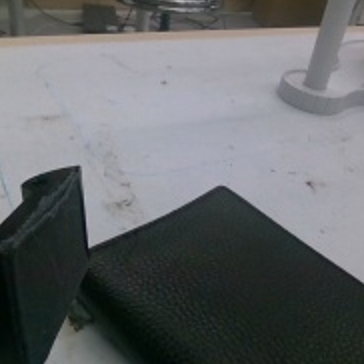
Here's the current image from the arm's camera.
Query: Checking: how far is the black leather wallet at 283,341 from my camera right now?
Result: Around 155 mm
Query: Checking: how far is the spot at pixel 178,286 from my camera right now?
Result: Around 170 mm
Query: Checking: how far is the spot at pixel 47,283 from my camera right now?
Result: Around 82 mm
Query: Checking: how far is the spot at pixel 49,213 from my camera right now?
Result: Around 83 mm
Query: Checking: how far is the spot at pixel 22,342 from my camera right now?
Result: Around 73 mm
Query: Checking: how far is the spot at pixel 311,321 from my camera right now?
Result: Around 164 mm
